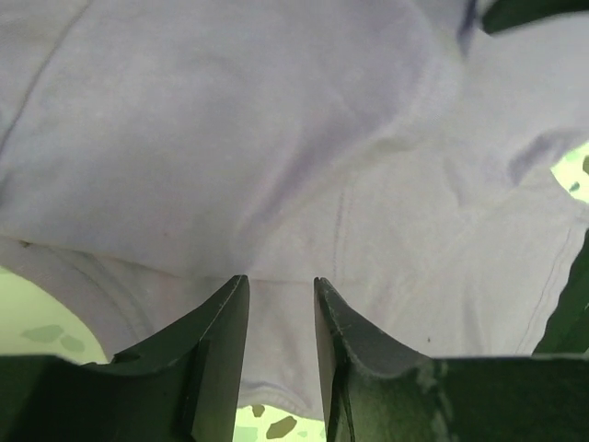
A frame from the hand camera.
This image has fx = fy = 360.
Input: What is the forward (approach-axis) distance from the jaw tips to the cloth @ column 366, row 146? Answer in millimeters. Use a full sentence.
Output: The remaining forward travel before the fingers are even with the cloth @ column 366, row 146 is 81 millimeters.
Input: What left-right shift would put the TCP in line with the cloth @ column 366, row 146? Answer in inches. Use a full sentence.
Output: Seen from the wrist camera, the cloth @ column 366, row 146 is offset from the fingertips by 1.8 inches to the right.
